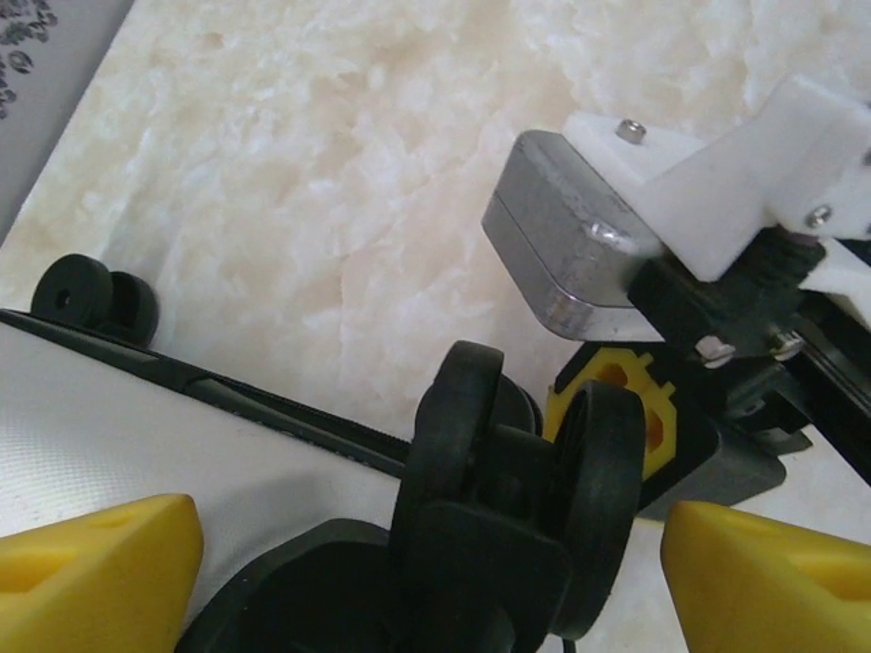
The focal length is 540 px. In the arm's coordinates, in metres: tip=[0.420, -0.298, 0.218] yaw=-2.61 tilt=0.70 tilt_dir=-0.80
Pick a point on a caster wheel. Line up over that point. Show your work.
Caster wheel: pixel (470, 436)
Going straight down, the gripper lands at: (436, 523)
Error right in the picture ≈ 0.006 m
Error up in the picture ≈ 0.016 m
Picture right, in the arm's axes = (cos(yaw), sin(yaw)) = (cos(-2.61), sin(-2.61)) = (-0.862, -0.507)
Picture up, in the arm's axes = (-sin(yaw), cos(yaw)) = (0.507, -0.862)
Move = error right × picture right + error up × picture up = 0.006 × (-0.862, -0.507) + 0.016 × (0.507, -0.862) = (0.003, -0.017) m
Target = tip + move = (0.420, -0.298) + (0.003, -0.017) = (0.423, -0.315) m
Distance to move = √(0.003² + (-0.017)²) = 0.017 m
Lined up already (within 0.02 m)? 0.017 < 0.02, so yes
